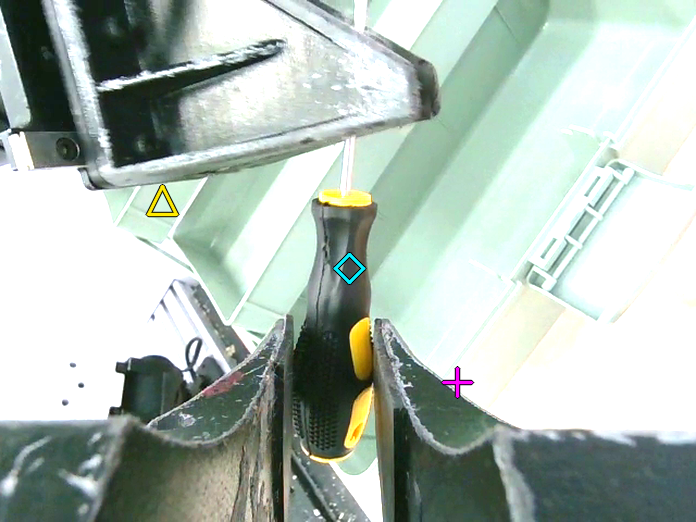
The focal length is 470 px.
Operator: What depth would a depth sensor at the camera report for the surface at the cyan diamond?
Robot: 13.1 cm
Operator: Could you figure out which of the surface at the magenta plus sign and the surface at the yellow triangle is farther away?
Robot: the surface at the yellow triangle
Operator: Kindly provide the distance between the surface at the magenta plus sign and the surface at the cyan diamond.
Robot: 18.9 cm
